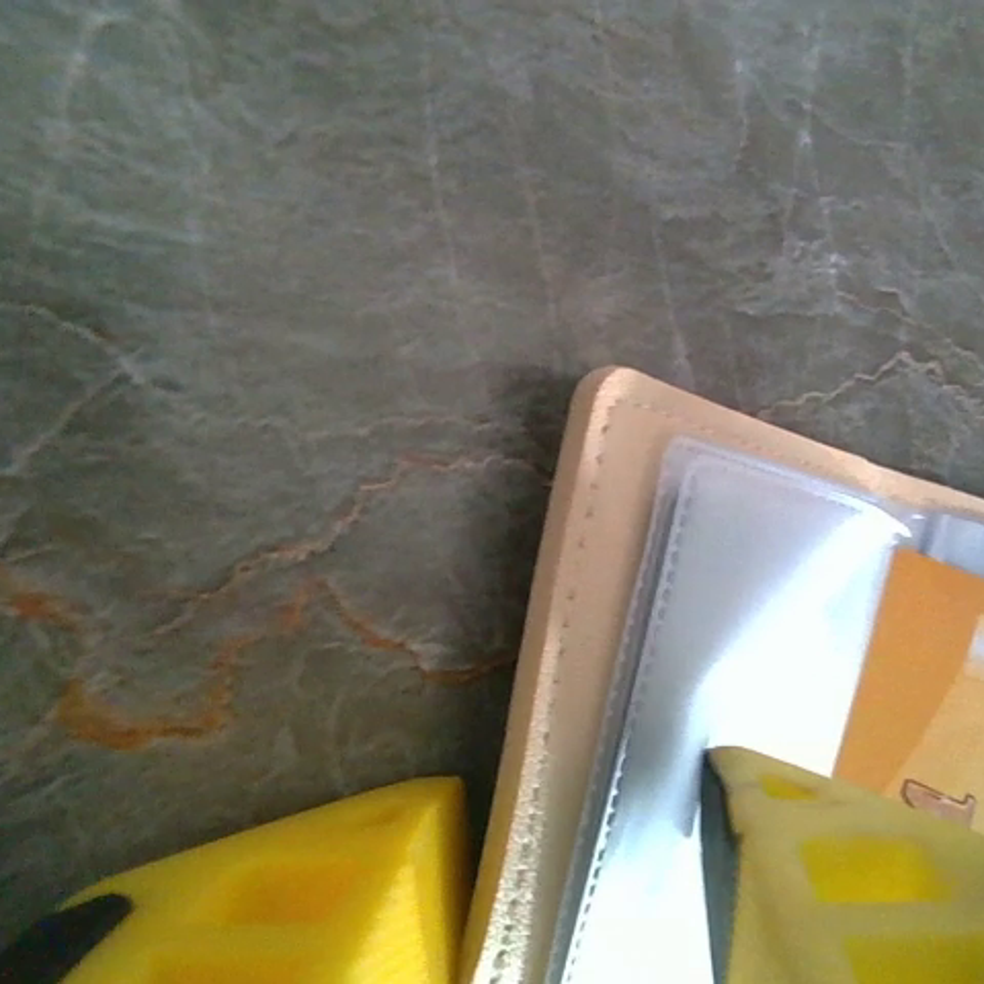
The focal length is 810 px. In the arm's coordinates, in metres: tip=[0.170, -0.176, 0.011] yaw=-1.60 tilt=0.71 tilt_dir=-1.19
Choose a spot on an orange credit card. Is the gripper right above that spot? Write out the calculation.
Orange credit card: at (974, 665)
Where the gripper would land: (590, 792)
Error right in the picture: about 0.074 m
Error up in the picture: about -0.002 m
Picture right, in the arm's axes = (cos(yaw), sin(yaw)) = (cos(-1.60), sin(-1.60)) = (-0.029, -1.000)
Picture up, in the arm's axes = (-sin(yaw), cos(yaw)) = (1.000, -0.029)
Move = error right * picture right + error up * picture up = 0.074 * (-0.029, -1.000) + (-0.002) * (1.000, -0.029) = (-0.004, -0.074) m
New position = tip + move = (0.170, -0.176) + (-0.004, -0.074) = (0.166, -0.250) m
Distance to move = sqrt((-0.004)^2 + (-0.074)^2) = 0.074 m
Lined up (within 0.02 m)? 0.074 >= 0.02, so no
